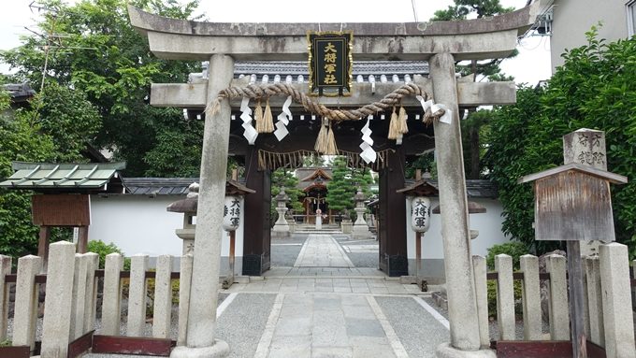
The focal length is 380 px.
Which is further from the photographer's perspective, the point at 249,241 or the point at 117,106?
the point at 117,106

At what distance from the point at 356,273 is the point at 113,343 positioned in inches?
302

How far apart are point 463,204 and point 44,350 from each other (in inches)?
188

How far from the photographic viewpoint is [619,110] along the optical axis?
222 inches

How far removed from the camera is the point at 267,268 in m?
11.1

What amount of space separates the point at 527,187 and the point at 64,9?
70.3ft

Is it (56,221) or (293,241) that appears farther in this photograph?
(293,241)

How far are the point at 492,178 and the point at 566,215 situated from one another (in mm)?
7112

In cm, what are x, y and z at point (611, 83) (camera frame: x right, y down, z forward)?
(467, -152, 598)

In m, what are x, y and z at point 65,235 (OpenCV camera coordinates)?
(-6.41, 1.43, 9.55)

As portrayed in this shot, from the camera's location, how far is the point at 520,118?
29.5 feet

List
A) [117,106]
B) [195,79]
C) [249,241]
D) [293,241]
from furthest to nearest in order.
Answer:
[293,241] > [117,106] > [249,241] > [195,79]

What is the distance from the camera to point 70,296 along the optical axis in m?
4.03

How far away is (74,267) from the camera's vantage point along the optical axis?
4.13m

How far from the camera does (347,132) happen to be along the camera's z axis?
33.2ft

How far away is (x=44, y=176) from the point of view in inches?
260

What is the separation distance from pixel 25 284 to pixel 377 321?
477cm

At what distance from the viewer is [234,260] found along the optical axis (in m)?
9.44

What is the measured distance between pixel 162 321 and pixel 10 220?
6.44m

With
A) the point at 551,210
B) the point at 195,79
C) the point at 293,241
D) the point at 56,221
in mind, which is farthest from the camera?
the point at 293,241

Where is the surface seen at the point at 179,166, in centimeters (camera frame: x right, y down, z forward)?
(-652, -57, 1764)

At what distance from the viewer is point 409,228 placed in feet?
34.0

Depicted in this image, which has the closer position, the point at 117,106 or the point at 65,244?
the point at 65,244
